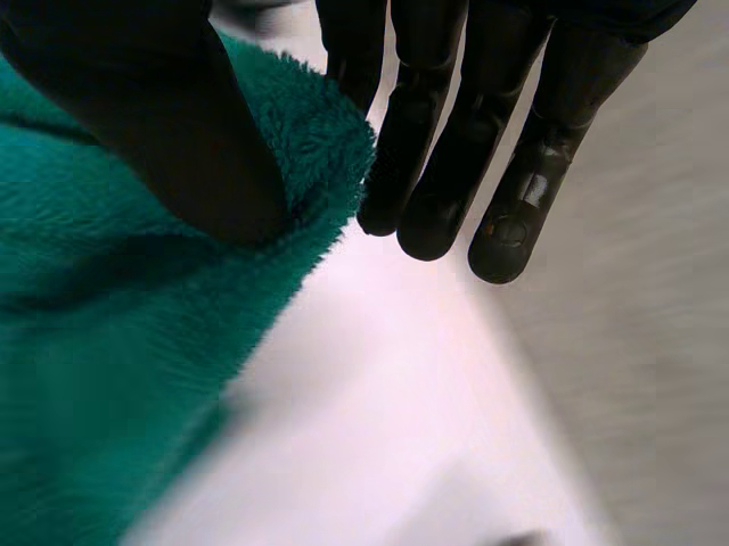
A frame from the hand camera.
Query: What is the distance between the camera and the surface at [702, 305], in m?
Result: about 0.499 m
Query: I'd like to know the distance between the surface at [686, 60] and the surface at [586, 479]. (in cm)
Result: about 52.0 cm
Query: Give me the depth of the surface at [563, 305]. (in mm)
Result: about 587 mm
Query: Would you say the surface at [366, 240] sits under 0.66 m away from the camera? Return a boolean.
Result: true
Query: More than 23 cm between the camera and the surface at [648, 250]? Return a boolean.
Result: true
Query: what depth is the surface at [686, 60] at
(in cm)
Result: about 49.3 cm
